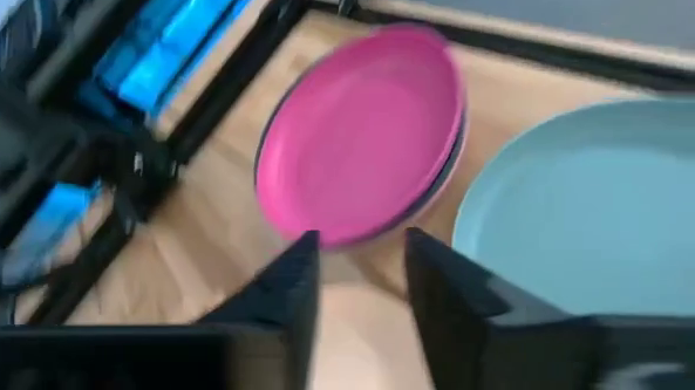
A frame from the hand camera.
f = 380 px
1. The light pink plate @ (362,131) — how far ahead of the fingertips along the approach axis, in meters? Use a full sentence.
The fingertips would draw level with the light pink plate @ (362,131) after a forward move of 0.221m.
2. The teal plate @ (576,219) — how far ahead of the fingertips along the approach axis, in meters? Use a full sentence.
The fingertips would draw level with the teal plate @ (576,219) after a forward move of 0.100m.
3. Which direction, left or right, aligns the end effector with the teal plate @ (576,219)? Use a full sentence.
Relative to the gripper, the teal plate @ (576,219) is on the right.
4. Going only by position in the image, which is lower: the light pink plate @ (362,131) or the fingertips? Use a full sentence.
In the image, the fingertips appear lower than the light pink plate @ (362,131).
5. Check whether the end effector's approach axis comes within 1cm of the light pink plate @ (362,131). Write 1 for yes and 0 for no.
0
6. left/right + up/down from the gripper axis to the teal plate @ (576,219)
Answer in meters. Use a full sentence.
The alignment correction needed for the teal plate @ (576,219) in the gripper's frame is 0.131m to the right and 0.041m down.
